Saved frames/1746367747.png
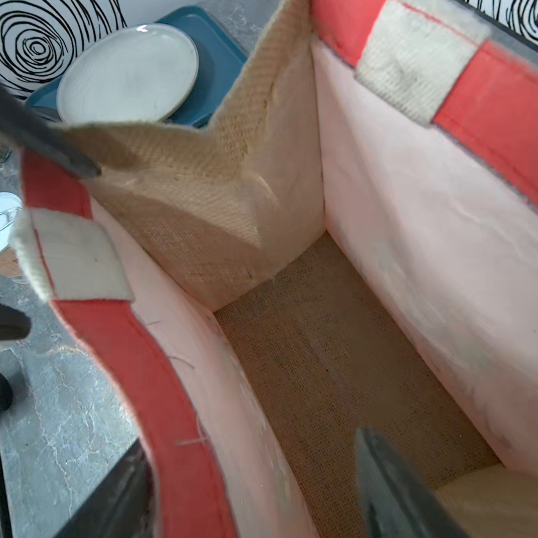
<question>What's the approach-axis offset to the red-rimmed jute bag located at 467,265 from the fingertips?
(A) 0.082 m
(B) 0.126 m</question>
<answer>A</answer>
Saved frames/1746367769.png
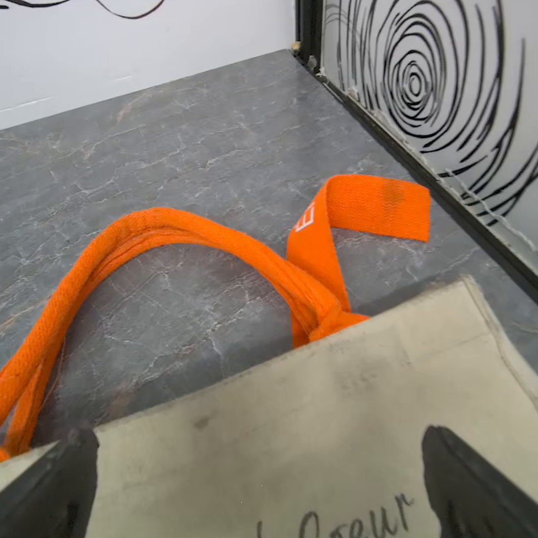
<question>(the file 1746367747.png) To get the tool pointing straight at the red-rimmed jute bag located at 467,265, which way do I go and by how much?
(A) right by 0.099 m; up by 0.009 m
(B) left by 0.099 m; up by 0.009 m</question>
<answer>A</answer>
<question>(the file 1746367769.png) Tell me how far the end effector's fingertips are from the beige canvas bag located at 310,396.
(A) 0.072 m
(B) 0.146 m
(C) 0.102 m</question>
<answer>A</answer>
